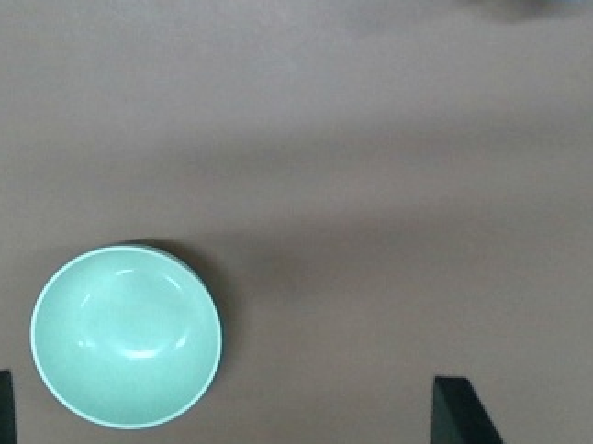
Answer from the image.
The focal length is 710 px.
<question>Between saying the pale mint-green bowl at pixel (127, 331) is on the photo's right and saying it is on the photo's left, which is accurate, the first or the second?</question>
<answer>the second</answer>
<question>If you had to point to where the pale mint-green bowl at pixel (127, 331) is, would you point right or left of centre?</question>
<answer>left</answer>
